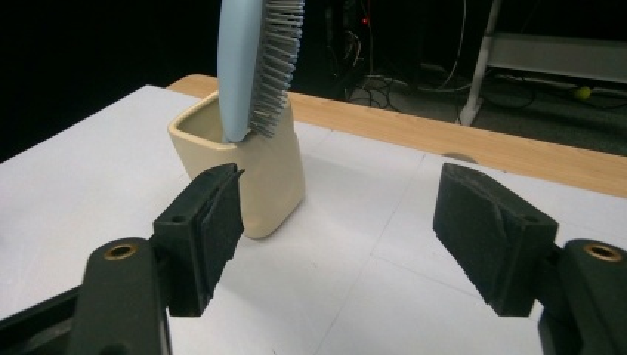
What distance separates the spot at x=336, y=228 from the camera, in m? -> 0.29 m
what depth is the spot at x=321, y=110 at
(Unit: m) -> 0.49 m
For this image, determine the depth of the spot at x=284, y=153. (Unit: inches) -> 10 in
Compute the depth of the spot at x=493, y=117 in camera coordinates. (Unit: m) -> 1.55 m
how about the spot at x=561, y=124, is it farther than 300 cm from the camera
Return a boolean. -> false
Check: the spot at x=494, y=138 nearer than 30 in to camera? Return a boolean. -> true
